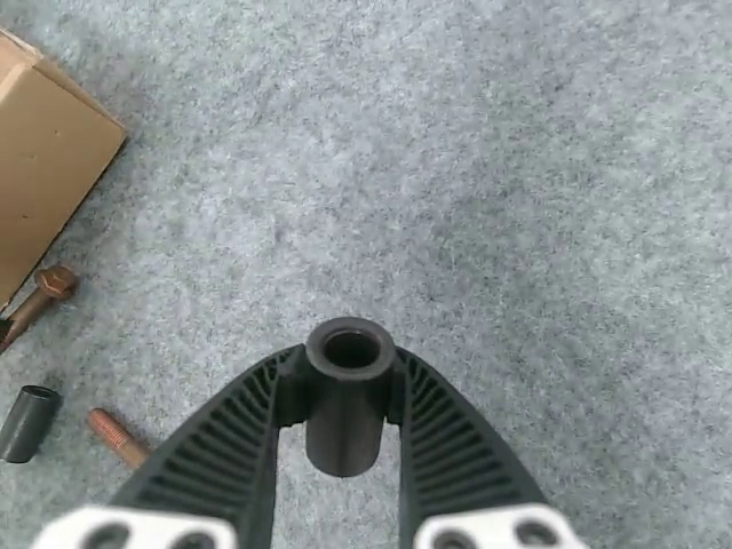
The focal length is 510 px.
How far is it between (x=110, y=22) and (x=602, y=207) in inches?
12.29

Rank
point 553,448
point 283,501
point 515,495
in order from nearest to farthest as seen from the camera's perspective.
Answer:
1. point 515,495
2. point 553,448
3. point 283,501

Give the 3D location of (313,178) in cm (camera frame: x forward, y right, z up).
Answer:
(25.7, -3.1, 4.8)

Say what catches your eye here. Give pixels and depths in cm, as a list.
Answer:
- black sleeve [347,439]: 12.2 cm
- spare sleeve [28,422]: 24.9 cm

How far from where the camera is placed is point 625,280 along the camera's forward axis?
8.17 inches

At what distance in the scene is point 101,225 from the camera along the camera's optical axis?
28.6cm

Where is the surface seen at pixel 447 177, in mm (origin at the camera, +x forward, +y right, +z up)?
(238, 33, 45)

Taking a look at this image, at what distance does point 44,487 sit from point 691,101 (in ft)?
1.14

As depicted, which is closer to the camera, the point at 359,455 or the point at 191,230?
the point at 359,455

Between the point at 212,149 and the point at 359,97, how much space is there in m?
0.08

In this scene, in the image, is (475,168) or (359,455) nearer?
(359,455)

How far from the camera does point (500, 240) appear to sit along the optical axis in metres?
0.23

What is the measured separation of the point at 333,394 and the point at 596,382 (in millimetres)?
131

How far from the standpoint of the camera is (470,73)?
0.25m

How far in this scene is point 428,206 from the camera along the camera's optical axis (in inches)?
9.35

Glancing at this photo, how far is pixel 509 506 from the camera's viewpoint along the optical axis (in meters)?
0.08

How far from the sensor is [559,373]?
205 mm

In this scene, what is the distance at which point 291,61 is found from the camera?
27.8 cm
